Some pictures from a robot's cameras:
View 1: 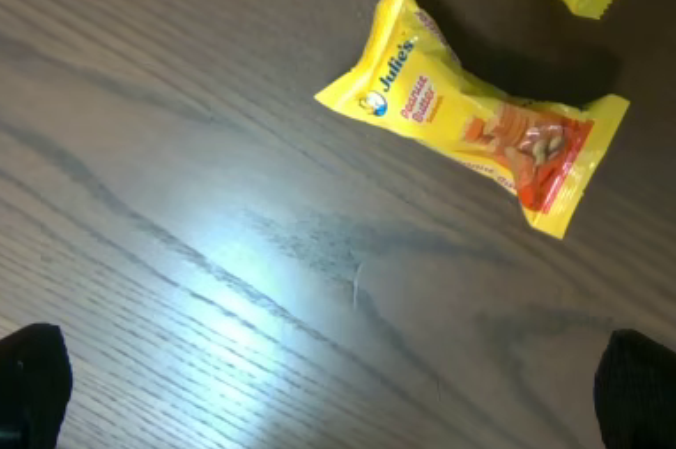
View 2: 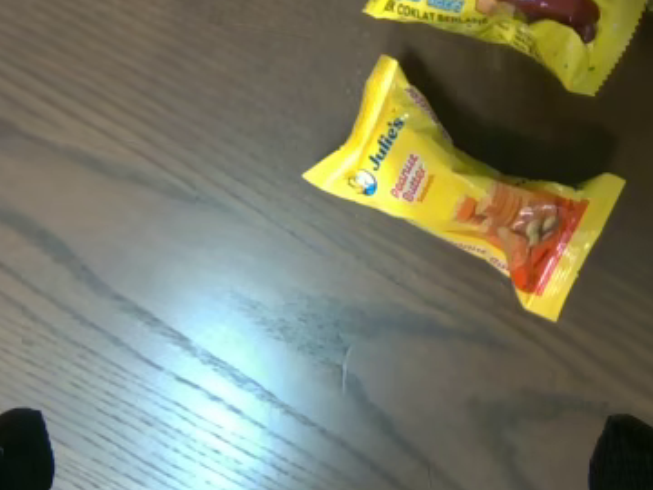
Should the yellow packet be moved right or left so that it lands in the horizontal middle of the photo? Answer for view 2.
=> Left.
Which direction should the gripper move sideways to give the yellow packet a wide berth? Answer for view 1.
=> Left.
